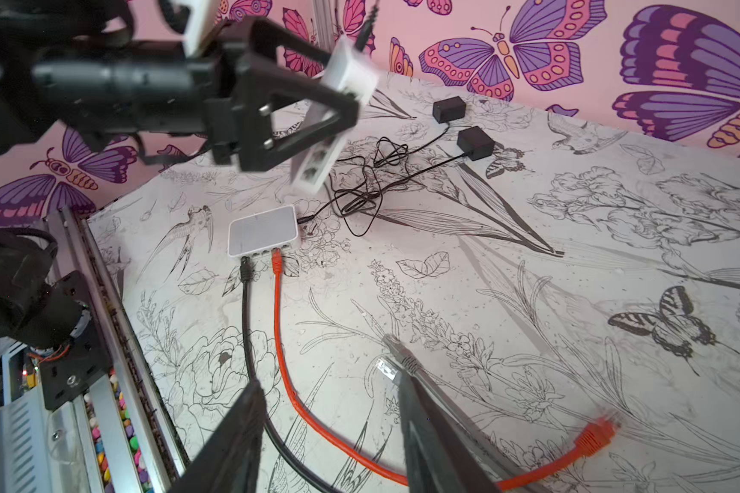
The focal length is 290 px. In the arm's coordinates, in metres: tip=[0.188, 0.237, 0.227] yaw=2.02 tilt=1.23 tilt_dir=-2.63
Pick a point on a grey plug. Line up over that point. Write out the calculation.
Grey plug: at (391, 370)
Going straight down, the gripper lands at: (372, 471)
Error right in the image ≈ 0.027 m
Error up in the image ≈ 0.074 m
Image right, in the arm's axes = (cos(yaw), sin(yaw)) = (cos(2.02), sin(2.02)) = (-0.434, 0.901)
Image up, in the arm's axes = (-sin(yaw), cos(yaw)) = (-0.901, -0.434)
Move = error right × image right + error up × image up = 0.027 × (-0.434, 0.901) + 0.074 × (-0.901, -0.434) = (-0.078, -0.008) m
Goal = tip + move = (0.188, 0.237) + (-0.078, -0.008) = (0.110, 0.229) m
Length of the move = √((-0.078)² + (-0.008)²) = 0.078 m
Already lined up (within 0.02 m)? 0.078 ≥ 0.02, so no
